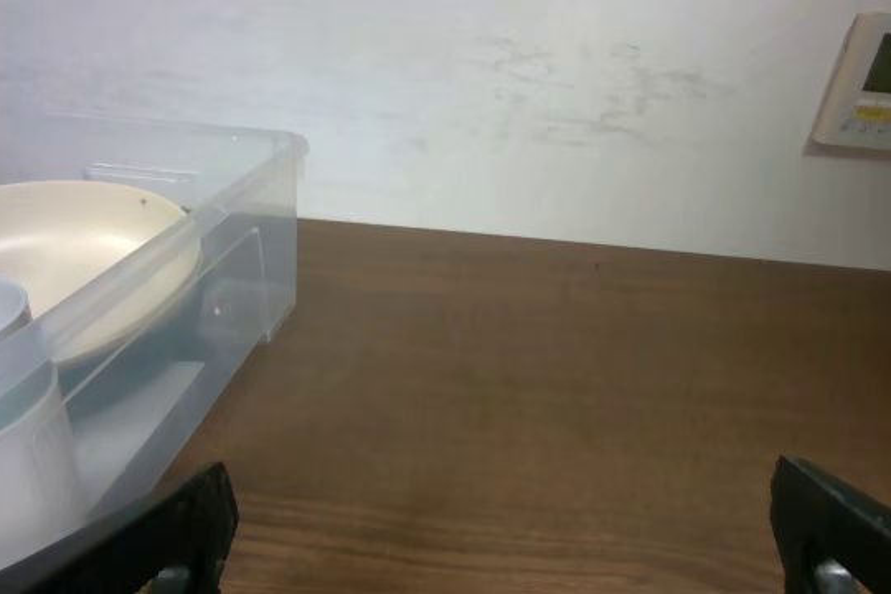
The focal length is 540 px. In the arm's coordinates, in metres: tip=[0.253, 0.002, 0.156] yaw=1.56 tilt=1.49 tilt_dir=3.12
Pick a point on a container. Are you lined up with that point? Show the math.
Container: at (126, 403)
Where the gripper would land, going straight down: below the picture
Error right in the picture ≈ -0.158 m
Error up in the picture ≈ 0.120 m
Picture right, in the arm's axes = (cos(yaw), sin(yaw)) = (cos(1.56), sin(1.56)) = (0.011, 1.000)
Picture up, in the arm's axes = (-sin(yaw), cos(yaw)) = (-1.000, 0.011)
Move = error right × picture right + error up × picture up = -0.158 × (0.011, 1.000) + 0.120 × (-1.000, 0.011) = (-0.122, -0.157) m
Target = tip + move = (0.253, 0.002) + (-0.122, -0.157) = (0.131, -0.155) m
Distance to move = √((-0.122)² + (-0.157)²) = 0.199 m
Lined up (within 0.02 m)? 0.199 ≥ 0.02, so no
